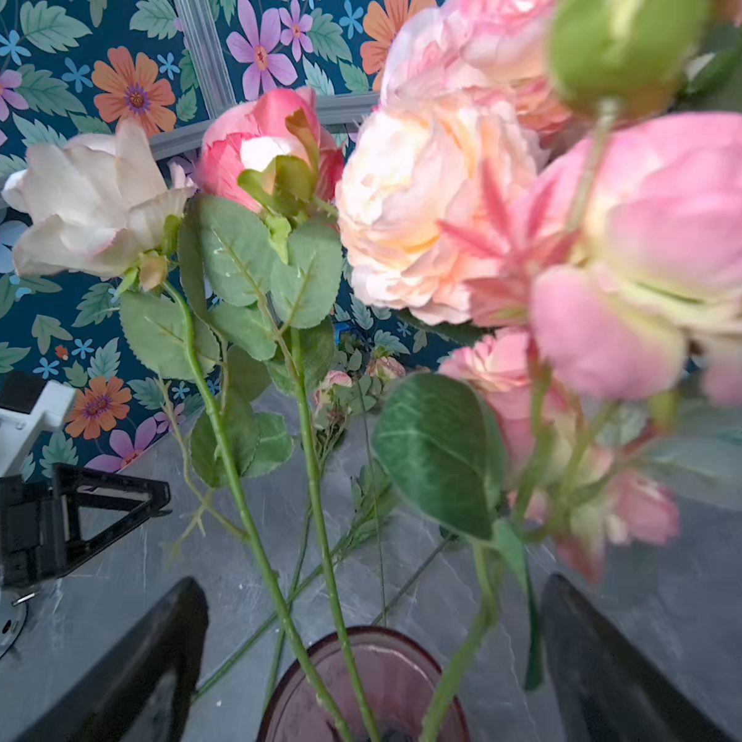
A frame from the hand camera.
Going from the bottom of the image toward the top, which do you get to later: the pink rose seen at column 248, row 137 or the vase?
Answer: the pink rose
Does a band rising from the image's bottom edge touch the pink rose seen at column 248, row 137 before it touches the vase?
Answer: no
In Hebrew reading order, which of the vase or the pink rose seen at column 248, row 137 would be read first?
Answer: the vase
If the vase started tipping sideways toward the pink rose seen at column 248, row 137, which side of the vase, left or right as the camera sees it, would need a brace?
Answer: left
